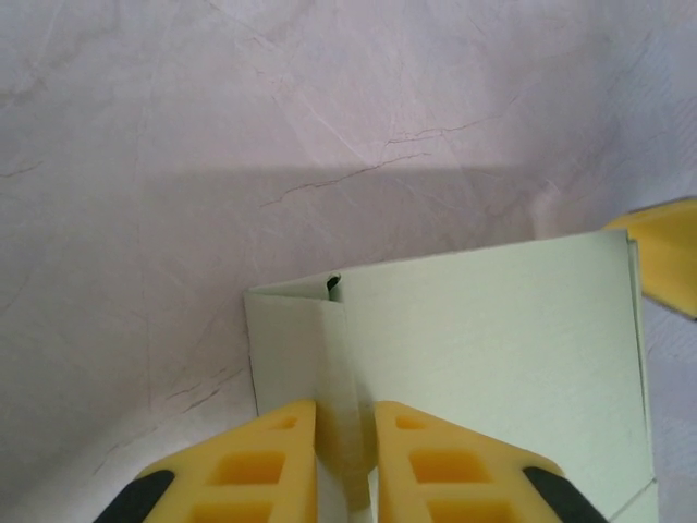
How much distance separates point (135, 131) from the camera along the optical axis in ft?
0.335

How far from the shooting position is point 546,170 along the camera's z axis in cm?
21.3

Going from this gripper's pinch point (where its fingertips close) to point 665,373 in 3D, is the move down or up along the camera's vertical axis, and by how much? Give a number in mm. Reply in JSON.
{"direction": "down", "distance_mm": 43}

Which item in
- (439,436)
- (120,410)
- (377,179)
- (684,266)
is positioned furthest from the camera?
(684,266)

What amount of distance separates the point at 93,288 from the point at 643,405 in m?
0.200

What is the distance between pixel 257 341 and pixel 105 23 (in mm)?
84

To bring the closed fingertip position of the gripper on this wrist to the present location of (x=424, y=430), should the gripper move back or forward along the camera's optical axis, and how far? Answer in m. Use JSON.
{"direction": "back", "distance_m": 0.017}

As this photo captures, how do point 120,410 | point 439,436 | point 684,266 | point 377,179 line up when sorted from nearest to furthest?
point 439,436
point 120,410
point 377,179
point 684,266

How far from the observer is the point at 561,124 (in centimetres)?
22.3

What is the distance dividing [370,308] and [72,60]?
0.285ft

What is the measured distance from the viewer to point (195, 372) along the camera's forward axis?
10.9cm

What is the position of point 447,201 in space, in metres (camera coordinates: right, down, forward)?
(0.041, -0.024, 0.167)

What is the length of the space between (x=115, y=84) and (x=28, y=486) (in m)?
0.090

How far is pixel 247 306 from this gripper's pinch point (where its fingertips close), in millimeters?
41

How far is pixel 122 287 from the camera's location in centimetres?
10.0

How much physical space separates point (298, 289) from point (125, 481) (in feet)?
0.198

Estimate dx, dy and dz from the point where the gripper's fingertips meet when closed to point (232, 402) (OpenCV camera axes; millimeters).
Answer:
(-30, 2, 21)

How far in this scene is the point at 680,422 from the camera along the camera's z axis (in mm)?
313

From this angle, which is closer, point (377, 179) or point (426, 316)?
point (426, 316)

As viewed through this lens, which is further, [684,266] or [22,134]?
[684,266]

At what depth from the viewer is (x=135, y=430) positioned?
0.100 m

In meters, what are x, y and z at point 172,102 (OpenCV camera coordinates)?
(-0.043, -0.040, 0.107)

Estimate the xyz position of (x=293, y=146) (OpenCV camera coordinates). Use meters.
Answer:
(-0.015, -0.035, 0.128)

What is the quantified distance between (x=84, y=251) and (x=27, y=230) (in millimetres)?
11

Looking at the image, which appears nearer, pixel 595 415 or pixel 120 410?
pixel 120 410

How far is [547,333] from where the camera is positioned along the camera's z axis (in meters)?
0.133

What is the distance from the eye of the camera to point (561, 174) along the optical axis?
22.1 centimetres
